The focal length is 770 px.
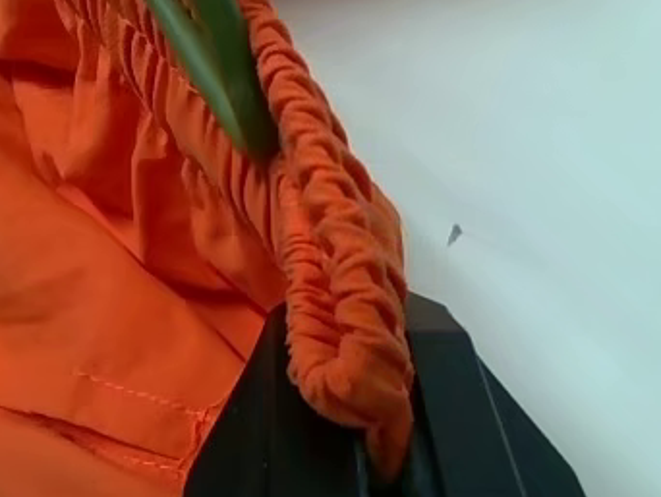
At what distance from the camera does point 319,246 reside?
7.1cm

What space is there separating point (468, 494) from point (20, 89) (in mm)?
161

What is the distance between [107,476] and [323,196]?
0.07 meters

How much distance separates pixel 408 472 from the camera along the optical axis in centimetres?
6.5

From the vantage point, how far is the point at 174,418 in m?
0.13

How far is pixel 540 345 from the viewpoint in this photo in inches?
7.13

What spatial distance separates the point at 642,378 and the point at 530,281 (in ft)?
0.11

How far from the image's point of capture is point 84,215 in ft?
0.53

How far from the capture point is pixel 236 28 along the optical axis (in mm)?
82

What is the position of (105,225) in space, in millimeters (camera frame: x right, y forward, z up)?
(-52, 174, 5)

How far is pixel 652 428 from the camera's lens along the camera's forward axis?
0.558ft

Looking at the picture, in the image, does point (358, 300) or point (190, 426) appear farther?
point (190, 426)

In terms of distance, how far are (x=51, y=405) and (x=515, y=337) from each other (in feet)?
0.34

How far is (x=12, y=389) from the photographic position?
13.7 centimetres

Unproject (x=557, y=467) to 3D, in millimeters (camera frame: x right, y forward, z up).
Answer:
(19, 66, -18)

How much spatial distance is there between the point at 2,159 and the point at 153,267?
0.05 meters

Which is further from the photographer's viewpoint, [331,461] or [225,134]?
[225,134]

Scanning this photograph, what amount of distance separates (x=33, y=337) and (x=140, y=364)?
0.03m

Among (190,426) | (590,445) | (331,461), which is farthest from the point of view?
(590,445)

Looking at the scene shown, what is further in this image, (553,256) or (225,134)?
(553,256)

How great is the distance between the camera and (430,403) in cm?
6.8

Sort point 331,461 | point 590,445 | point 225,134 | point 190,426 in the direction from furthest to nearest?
point 590,445 → point 190,426 → point 225,134 → point 331,461

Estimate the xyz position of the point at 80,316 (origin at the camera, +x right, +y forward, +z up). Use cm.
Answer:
(-4.7, 14.2, -1.3)
